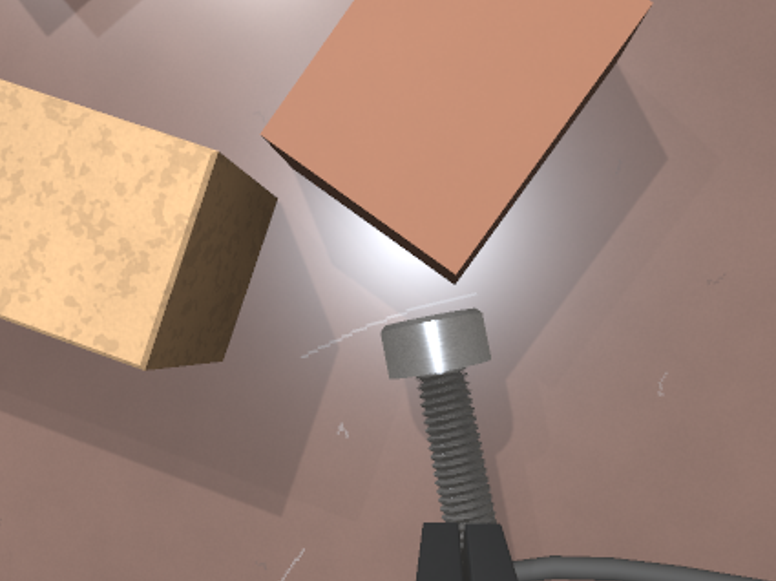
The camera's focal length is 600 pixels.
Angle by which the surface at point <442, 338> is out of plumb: 80°
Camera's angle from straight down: 7°
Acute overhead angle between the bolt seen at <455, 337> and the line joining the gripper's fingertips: 78°
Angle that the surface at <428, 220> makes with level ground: 0°
